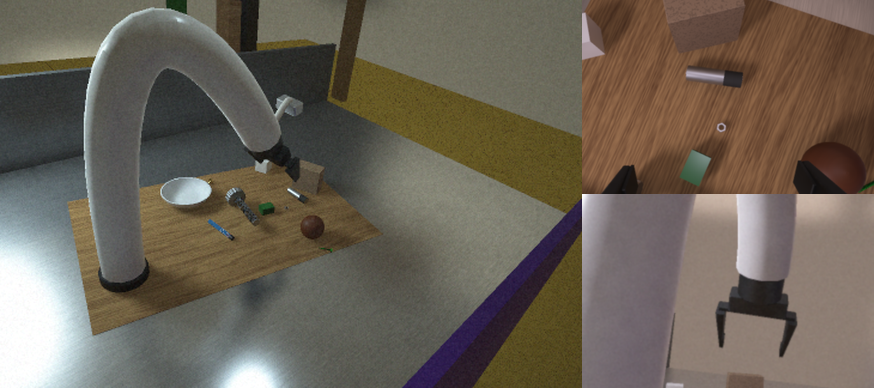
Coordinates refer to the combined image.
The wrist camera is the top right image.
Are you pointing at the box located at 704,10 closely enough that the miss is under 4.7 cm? no
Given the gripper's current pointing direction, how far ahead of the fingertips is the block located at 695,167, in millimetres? 87
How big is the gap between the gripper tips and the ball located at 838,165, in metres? 0.133
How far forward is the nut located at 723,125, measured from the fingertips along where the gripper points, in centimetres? 12.4
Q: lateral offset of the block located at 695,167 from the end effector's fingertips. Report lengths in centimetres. left 1.2
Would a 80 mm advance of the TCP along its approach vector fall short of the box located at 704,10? yes
